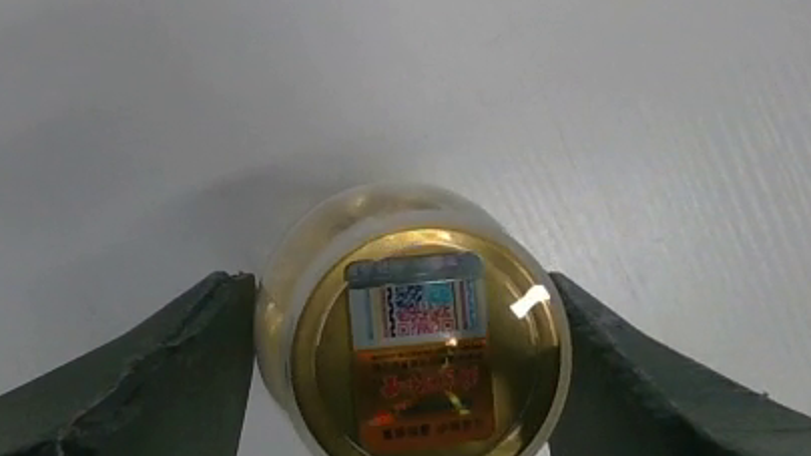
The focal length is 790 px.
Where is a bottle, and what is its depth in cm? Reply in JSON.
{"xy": [414, 344], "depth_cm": 10.6}
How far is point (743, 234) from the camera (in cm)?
20.7
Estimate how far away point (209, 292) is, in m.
0.128
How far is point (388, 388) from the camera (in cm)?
10.6
